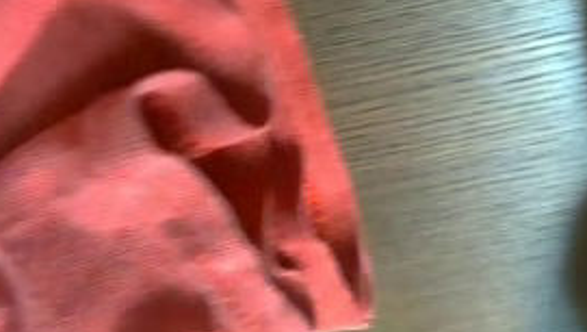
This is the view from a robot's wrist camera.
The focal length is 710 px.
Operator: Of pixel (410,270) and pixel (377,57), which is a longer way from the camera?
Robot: pixel (410,270)
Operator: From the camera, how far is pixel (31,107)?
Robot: 13.8 cm
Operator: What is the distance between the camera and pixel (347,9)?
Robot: 13.2 cm
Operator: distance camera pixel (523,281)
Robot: 20.3 cm
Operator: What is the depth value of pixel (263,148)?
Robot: 14.3 cm
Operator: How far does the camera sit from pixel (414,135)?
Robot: 15.7 cm
